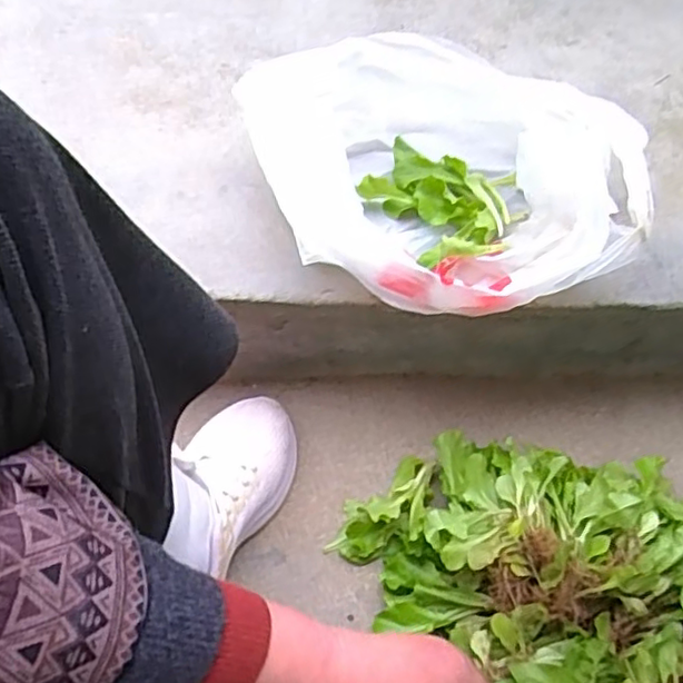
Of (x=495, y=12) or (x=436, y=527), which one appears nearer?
(x=436, y=527)

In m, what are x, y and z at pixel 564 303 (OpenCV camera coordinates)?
(0.185, -0.032, 0.595)

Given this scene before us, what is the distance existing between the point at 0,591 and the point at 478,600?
0.447m

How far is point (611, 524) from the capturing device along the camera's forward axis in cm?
56.9

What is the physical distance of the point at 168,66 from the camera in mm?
731

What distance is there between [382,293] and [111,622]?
0.351m

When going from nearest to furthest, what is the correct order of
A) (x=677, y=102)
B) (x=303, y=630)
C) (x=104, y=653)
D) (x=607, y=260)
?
(x=104, y=653) → (x=303, y=630) → (x=607, y=260) → (x=677, y=102)

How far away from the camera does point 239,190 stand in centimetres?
65.1

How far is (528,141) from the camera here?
56.6 cm

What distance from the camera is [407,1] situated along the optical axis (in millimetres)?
767

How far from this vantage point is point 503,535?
586 mm

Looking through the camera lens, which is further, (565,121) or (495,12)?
(495,12)

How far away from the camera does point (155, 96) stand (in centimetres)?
70.9

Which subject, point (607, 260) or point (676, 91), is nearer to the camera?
point (607, 260)

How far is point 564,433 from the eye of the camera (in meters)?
0.700

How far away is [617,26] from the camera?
74.7cm

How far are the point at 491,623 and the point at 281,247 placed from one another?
358 millimetres

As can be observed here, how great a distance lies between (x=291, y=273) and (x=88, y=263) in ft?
0.950

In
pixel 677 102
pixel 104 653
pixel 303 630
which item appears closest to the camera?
pixel 104 653

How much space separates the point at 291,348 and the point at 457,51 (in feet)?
0.968

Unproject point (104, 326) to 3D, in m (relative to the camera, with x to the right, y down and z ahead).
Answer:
(-0.112, -0.007, 0.339)

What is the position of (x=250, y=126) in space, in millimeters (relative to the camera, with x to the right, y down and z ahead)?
(-73, -174, 580)

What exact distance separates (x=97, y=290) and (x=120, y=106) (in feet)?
1.447
